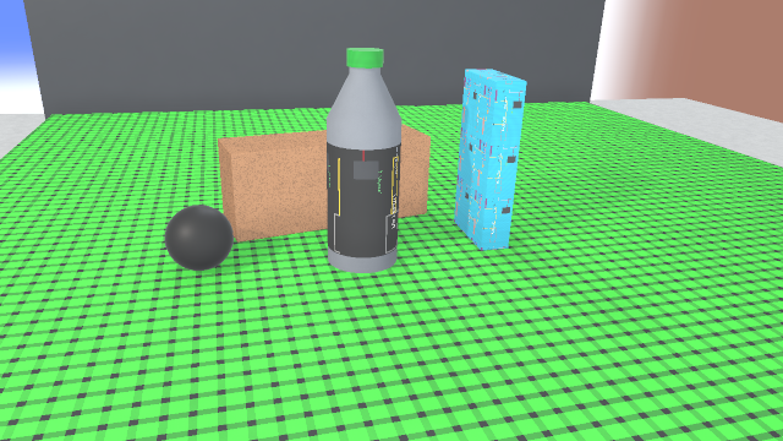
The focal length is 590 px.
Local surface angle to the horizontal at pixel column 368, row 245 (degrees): 90 deg
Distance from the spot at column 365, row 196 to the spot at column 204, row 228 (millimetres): 135 mm
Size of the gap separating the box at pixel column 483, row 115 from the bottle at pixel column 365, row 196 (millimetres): 83 mm
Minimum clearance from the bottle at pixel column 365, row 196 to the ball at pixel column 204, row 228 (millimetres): 82 mm
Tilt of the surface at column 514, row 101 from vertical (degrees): 0 deg
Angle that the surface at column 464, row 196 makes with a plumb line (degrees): 0 deg
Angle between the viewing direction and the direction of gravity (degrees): 68 deg
